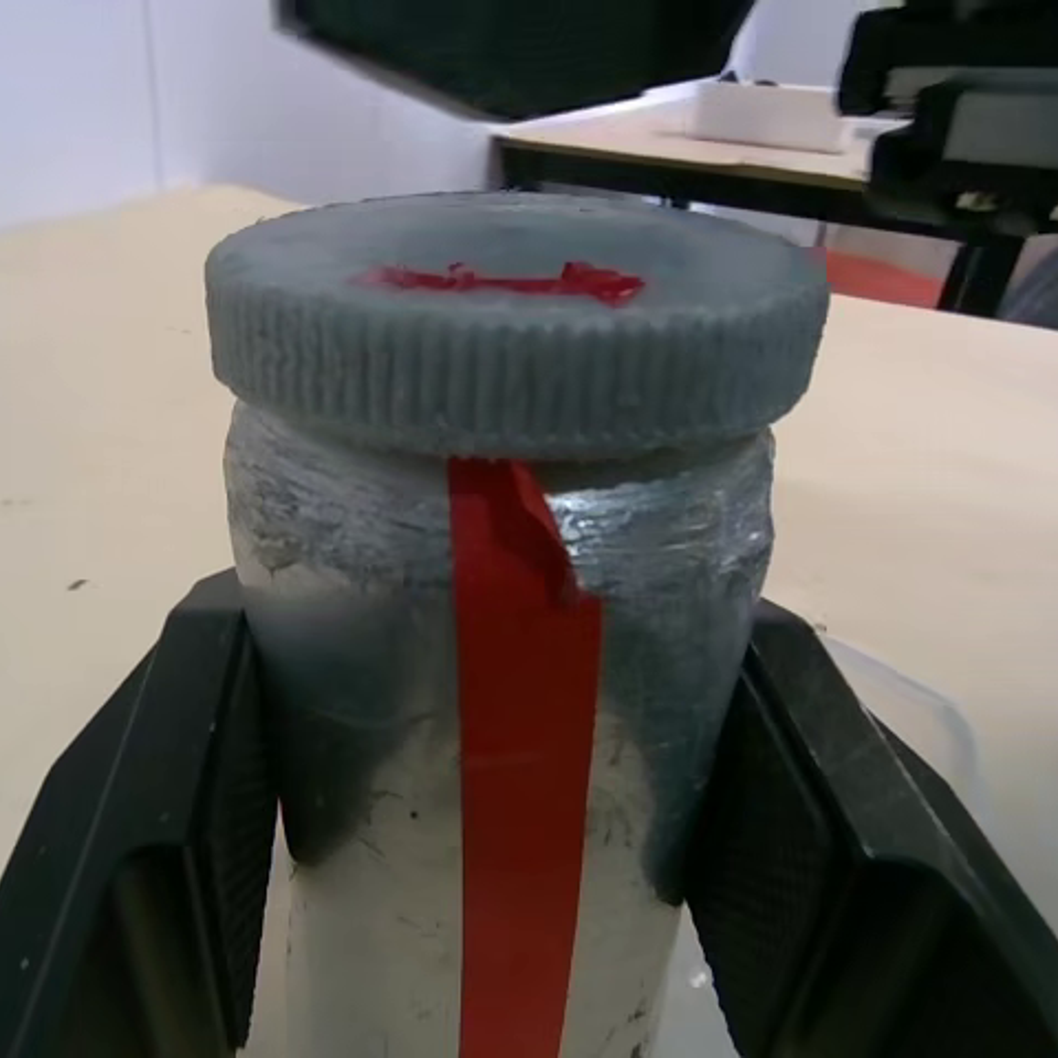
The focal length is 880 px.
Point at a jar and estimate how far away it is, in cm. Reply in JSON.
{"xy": [490, 642], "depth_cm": 6.0}
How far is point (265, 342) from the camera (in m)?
0.06
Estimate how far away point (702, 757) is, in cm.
7.1
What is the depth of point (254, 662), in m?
0.08
